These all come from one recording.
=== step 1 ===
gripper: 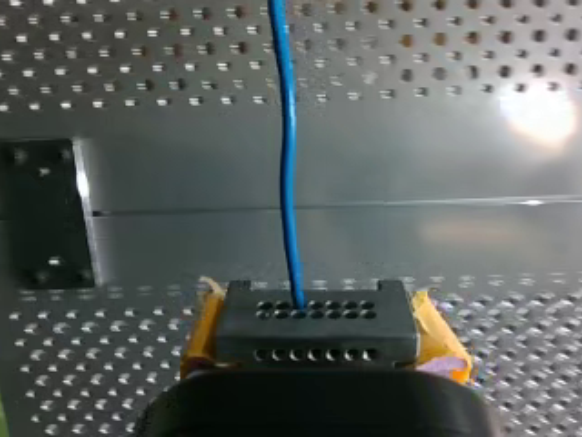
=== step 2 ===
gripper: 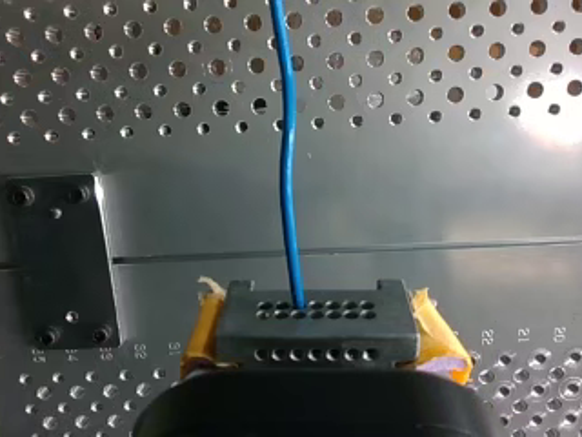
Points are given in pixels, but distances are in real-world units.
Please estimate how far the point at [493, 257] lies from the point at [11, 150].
Roughly 10.4 inches

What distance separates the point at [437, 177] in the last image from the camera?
Roughly 11.4 inches

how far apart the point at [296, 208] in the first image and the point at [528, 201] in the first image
Roughly 5.9 inches

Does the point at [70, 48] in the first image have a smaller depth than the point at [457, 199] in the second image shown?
No

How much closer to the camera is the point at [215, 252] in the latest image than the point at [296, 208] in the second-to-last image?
2.2 inches

